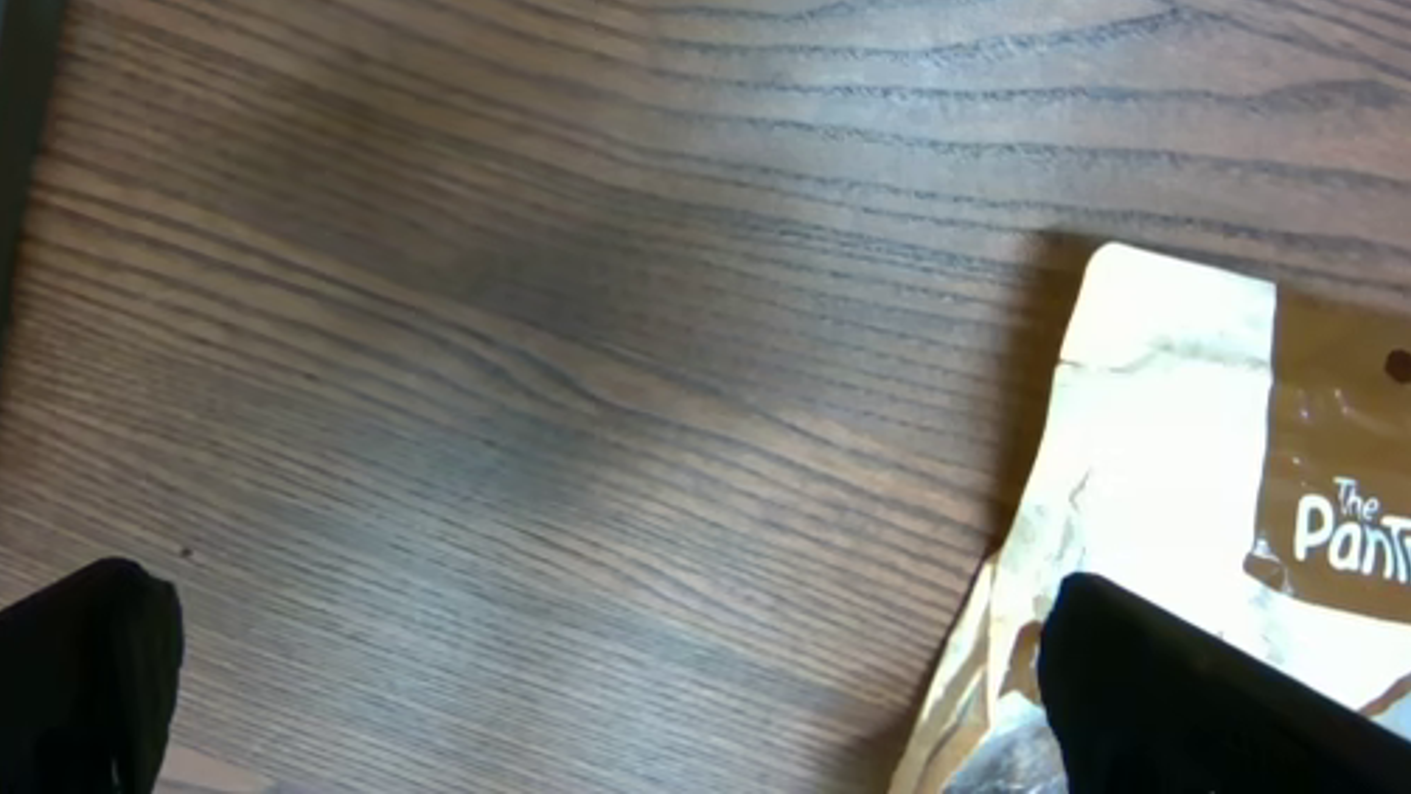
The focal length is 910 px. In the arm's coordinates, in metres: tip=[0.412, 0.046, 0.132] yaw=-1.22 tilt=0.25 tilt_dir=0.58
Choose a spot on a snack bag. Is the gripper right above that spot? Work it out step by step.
Snack bag: at (1260, 481)
Going straight down, the gripper lands at: (631, 307)
Offset right in the picture ≈ 0.151 m
Offset up in the picture ≈ -0.036 m
Picture right, in the arm's axes = (cos(yaw), sin(yaw)) = (cos(-1.22), sin(-1.22)) = (0.344, -0.939)
Picture up, in the arm's axes = (-sin(yaw), cos(yaw)) = (0.939, 0.344)
Move = offset right * picture right + offset up * picture up = 0.151 * (0.344, -0.939) + (-0.036) * (0.939, 0.344) = (0.018, -0.154) m
Goal = tip + move = (0.412, 0.046) + (0.018, -0.154) = (0.430, -0.108) m
Distance to move = sqrt(0.018^2 + (-0.154)^2) = 0.155 m
Lined up (within 0.02 m)? 0.155 >= 0.02, so no
